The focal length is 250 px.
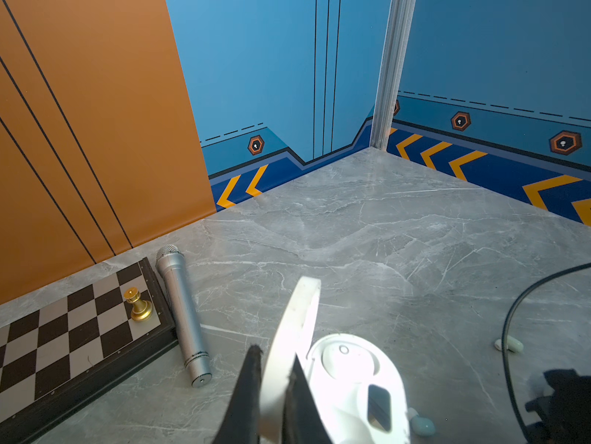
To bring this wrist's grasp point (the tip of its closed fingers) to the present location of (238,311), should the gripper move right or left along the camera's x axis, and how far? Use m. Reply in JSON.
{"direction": "left", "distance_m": 0.081}

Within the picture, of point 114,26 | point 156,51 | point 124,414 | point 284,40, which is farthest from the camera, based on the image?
point 284,40

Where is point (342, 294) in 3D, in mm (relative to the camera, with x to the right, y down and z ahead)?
(72, 107, 407)

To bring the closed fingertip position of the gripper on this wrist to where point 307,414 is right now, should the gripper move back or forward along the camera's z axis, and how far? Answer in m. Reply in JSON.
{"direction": "back", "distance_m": 0.030}

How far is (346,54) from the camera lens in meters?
0.657

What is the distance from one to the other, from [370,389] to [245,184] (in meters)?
0.579

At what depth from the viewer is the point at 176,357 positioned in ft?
1.082

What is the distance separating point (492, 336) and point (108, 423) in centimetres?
49.1

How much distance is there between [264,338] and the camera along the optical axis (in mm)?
351

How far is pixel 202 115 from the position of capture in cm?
49.2

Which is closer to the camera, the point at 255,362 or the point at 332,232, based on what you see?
the point at 255,362

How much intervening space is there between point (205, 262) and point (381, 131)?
692 millimetres

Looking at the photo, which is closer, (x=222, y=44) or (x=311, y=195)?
(x=222, y=44)

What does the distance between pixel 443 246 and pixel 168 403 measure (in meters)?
0.496

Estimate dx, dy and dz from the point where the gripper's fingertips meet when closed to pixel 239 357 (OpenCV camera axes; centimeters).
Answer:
(-6.6, 12.1, 23.7)

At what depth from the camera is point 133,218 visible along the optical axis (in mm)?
493

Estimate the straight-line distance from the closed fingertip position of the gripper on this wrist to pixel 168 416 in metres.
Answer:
0.283

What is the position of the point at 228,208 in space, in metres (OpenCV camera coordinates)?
(-0.178, -0.034, 0.633)

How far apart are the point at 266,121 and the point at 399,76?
44.1 centimetres

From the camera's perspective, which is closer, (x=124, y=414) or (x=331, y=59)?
(x=124, y=414)

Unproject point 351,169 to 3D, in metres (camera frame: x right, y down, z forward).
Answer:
(0.155, -0.141, 0.727)

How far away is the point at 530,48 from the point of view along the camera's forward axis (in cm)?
54.4

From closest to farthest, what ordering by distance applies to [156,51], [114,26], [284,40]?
[114,26] → [156,51] → [284,40]

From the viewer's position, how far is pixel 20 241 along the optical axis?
0.387 m

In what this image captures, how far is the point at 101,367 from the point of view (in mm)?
283

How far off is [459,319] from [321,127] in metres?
0.532

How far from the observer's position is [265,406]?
7.1 centimetres
